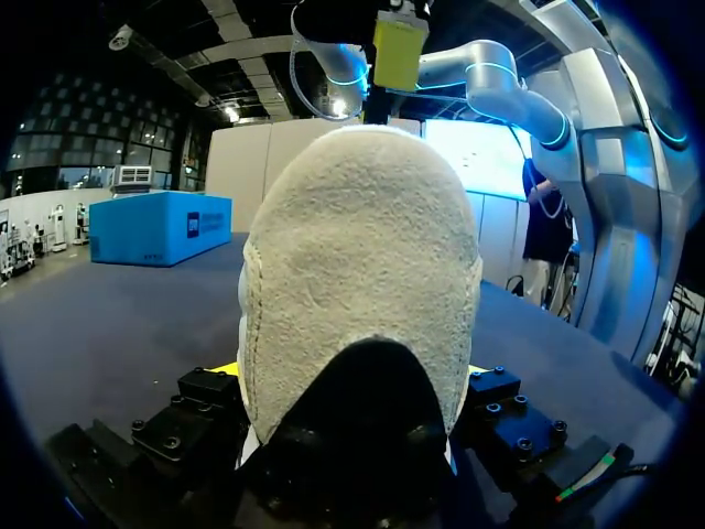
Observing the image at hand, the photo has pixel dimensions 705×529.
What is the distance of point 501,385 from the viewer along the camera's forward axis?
63mm

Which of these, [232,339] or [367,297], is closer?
[367,297]

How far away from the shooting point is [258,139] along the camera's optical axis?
214.7 cm

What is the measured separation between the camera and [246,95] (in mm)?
4098

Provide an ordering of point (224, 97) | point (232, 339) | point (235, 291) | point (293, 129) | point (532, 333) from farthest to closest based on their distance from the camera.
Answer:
point (224, 97)
point (293, 129)
point (235, 291)
point (532, 333)
point (232, 339)

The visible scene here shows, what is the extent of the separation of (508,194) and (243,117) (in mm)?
6101

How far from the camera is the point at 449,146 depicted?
1.677 m

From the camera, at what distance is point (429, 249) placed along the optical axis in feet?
0.199

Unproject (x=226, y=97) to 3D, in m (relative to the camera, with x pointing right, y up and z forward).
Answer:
(-3.127, 4.343, 4.035)

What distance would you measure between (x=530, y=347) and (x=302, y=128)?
2.572 metres

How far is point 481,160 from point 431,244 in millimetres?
2034

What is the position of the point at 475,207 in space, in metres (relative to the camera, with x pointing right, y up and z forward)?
(1.349, 0.672, 2.199)

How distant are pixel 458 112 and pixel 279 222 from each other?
520.0 centimetres

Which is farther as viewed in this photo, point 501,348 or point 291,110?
point 291,110

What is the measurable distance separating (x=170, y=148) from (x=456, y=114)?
22.620 ft

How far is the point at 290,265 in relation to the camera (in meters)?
0.060

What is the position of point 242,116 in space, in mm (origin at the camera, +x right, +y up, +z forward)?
(-2779, 3968, 4586)

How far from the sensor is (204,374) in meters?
0.070

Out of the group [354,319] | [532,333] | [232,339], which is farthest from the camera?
[532,333]

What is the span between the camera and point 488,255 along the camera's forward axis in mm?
2279

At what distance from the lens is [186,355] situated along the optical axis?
135 millimetres

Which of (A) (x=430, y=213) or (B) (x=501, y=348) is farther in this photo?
(B) (x=501, y=348)

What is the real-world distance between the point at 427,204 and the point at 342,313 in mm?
38
